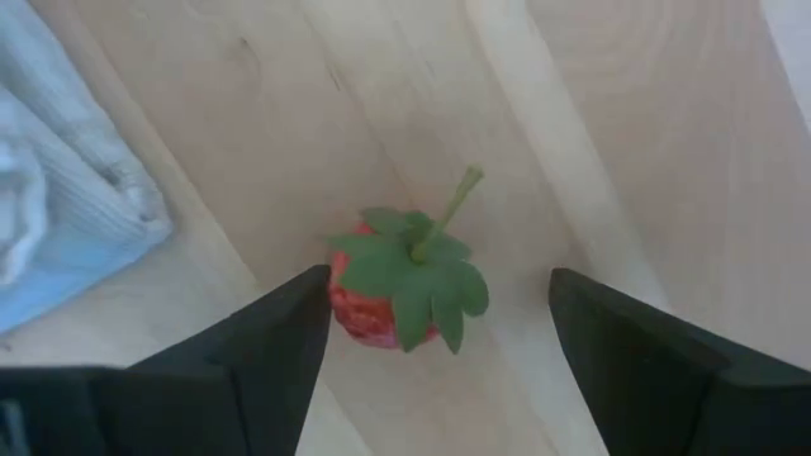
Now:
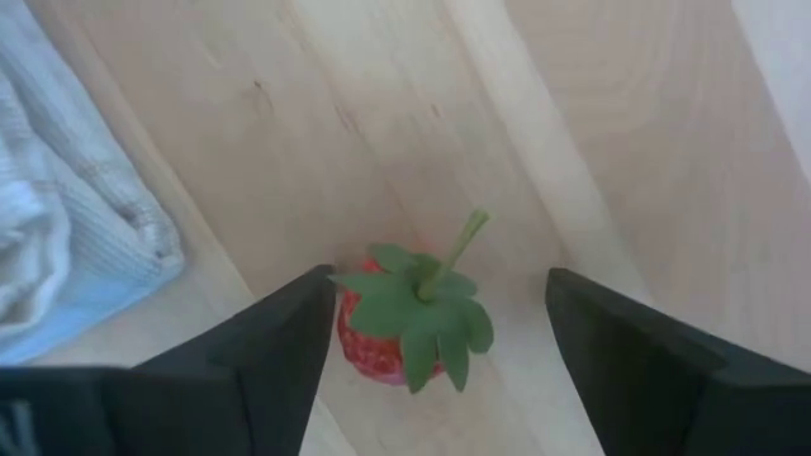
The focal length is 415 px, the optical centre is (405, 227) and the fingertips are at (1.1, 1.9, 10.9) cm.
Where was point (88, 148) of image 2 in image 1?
[64, 105]
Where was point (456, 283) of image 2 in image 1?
[450, 245]
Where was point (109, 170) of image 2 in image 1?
[88, 129]
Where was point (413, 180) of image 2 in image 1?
[409, 146]
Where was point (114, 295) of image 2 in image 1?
[98, 260]
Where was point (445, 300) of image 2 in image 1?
[439, 262]
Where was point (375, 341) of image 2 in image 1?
[366, 302]
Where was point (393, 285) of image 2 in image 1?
[385, 247]
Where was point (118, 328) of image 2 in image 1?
[106, 297]
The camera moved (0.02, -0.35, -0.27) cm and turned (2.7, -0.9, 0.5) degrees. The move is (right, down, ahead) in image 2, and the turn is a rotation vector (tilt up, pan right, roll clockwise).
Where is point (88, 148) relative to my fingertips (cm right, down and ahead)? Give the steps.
In image 1: (64, 105)
Lens distortion: small
Without the rotation = (64, 105) rotated by (-2.7, 0.9, -0.5) degrees = (78, 130)
Shift in y = 130 - 148 = -18 px
Pixels from centre = 130 - 227 = -97 px
Depth = (focal length * move down - pixels from centre * move ahead) / shift = (415 * (-0.35) - (-97) * (-0.27)) / (-18) = (-145.25 - 26.19) / (-18) = -171.44 / (-18) = 9.5 cm
Right of the camera = (x - centre x) * depth / focal length = (88 - 405) * 9.5 / 415 = -7.3 cm
Down from the camera = (y - centre y) * depth / focal length = (148 - 227) * 9.5 / 415 = -1.8 cm
From the fingertips = (right, down, depth) - fingertips = (-7.3, -1.8, 9.5) - (1.1, 1.9, 10.9) = (-8.4, -3.7, -1.4) cm
If I closed now, would that point be between the fingertips? no
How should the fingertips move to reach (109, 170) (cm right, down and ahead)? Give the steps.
In image 1: (88, 129)
Lens distortion: small
Without the rotation = (88, 129) rotated by (-2.7, 0.9, -0.5) degrees = (100, 153)
Shift in y = 153 - 170 = -17 px
Pixels from centre = 153 - 227 = -74 px
Depth = (focal length * move down - pixels from centre * move ahead) / shift = (415 * (-0.35) - (-74) * (-0.27)) / (-17) = (-145.25 - 19.98) / (-17) = -165.23 / (-17) = 9.7 cm
Right of the camera = (x - centre x) * depth / focal length = (109 - 405) * 9.7 / 415 = -6.9 cm
Down from the camera = (y - centre y) * depth / focal length = (170 - 227) * 9.7 / 415 = -1.3 cm
From the fingertips = (right, down, depth) - fingertips = (-6.9, -1.3, 9.7) - (1.1, 1.9, 10.9) = (-8.0, -3.2, -1.2) cm
If I closed now, would that point be between the fingertips? no
